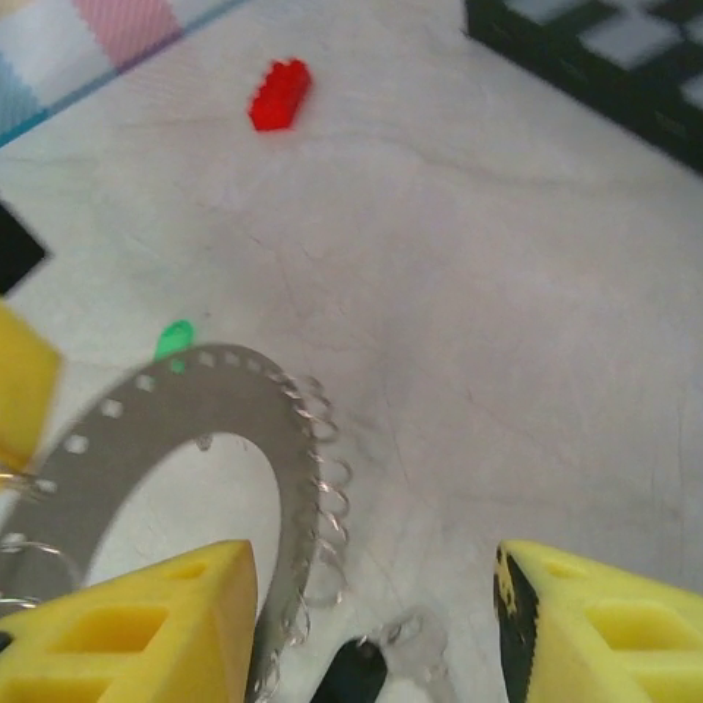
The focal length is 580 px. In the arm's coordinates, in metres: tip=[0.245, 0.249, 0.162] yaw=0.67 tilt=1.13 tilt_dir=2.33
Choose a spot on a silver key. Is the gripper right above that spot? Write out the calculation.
Silver key: pixel (412, 643)
Where the gripper would land: (454, 697)
Offset right in the picture ≈ -0.015 m
Offset up in the picture ≈ 0.018 m
Picture right, in the arm's axes = (cos(yaw), sin(yaw)) = (cos(0.67), sin(0.67)) = (0.784, 0.621)
Picture up, in the arm's axes = (-sin(yaw), cos(yaw)) = (-0.621, 0.784)
Move = offset right × picture right + offset up × picture up = -0.015 × (0.784, 0.621) + 0.018 × (-0.621, 0.784) = (-0.023, 0.005) m
Goal = tip + move = (0.245, 0.249) + (-0.023, 0.005) = (0.222, 0.254) m
Length of the move = √((-0.023)² + 0.005²) = 0.024 m
Lined up (within 0.02 m)? 0.024 ≥ 0.02, so no
